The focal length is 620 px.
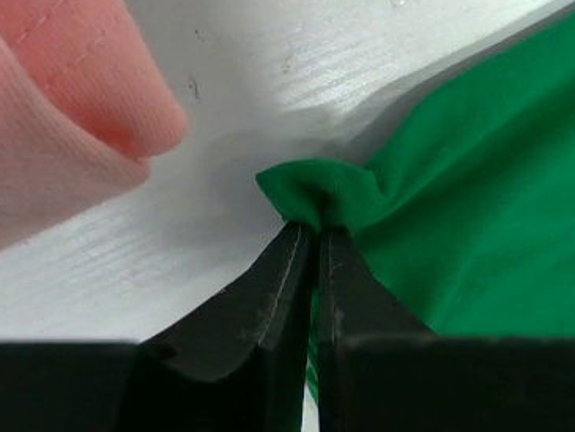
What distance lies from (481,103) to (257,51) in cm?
5.6

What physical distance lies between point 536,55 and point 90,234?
0.380ft

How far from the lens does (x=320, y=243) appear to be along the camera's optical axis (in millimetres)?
130

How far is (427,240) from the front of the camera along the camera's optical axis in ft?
0.53

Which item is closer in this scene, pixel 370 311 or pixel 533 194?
pixel 370 311

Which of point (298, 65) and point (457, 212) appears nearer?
point (298, 65)

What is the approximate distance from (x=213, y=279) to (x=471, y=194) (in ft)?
0.23

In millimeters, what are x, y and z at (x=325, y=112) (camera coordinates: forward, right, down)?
(145, 9, -25)

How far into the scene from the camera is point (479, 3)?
5.41 inches

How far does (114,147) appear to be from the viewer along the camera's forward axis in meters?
0.09

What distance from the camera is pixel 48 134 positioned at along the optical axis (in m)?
0.07

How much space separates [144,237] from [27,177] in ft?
0.26

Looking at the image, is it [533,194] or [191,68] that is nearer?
[191,68]

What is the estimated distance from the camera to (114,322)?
0.17 m

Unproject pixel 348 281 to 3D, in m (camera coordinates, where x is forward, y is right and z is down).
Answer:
(0.105, 0.011, 0.011)

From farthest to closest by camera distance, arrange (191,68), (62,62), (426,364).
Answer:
(191,68)
(62,62)
(426,364)

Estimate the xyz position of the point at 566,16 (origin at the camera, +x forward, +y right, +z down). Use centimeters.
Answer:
(14.2, 6.8, -4.9)

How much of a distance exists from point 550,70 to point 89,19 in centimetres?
11.3

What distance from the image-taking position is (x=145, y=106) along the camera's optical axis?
86 mm

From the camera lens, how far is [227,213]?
15.4cm

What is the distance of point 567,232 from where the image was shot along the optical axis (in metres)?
0.17

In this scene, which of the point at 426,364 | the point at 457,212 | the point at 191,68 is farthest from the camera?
the point at 457,212

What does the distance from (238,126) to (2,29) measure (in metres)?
0.07
